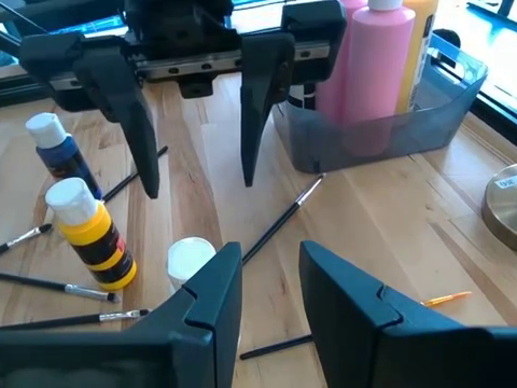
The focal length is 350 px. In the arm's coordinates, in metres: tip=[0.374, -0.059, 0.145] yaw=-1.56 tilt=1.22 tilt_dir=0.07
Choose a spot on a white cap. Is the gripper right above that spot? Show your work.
White cap: pixel (45, 128)
Where the gripper would land: below the picture
Offset right in the picture ≈ -0.190 m
Offset up in the picture ≈ 0.192 m
Picture right, in the arm's axes = (cos(yaw), sin(yaw)) = (cos(-1.56), sin(-1.56)) = (0.011, -1.000)
Picture up, in the arm's axes = (-sin(yaw), cos(yaw)) = (1.000, 0.011)
Move = offset right × picture right + offset up × picture up = -0.190 × (0.011, -1.000) + 0.192 × (1.000, 0.011) = (0.190, 0.192) m
Target = tip + move = (0.374, -0.059) + (0.190, 0.192) = (0.564, 0.133) m
Distance to move = √(0.190² + 0.192²) = 0.270 m
Lined up (within 0.02 m)? 0.270 ≥ 0.02, so no
